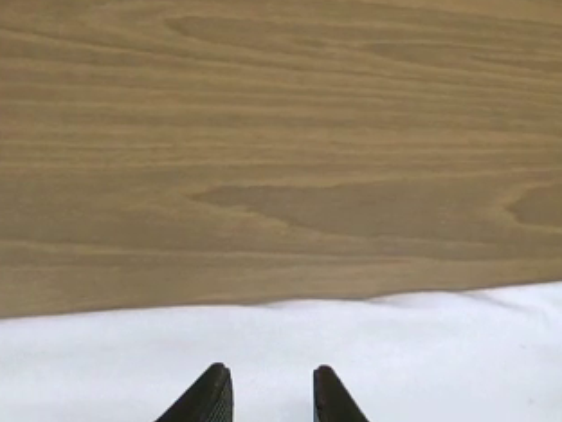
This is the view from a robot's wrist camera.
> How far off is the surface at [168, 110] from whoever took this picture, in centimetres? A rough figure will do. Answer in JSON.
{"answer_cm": 36}
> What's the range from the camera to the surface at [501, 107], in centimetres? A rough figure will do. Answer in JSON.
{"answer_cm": 44}
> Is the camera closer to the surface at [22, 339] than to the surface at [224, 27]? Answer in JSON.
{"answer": true}
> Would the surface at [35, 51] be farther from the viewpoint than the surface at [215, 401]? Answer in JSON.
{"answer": true}
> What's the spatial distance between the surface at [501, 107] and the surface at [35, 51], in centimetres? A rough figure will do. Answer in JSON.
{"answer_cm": 27}
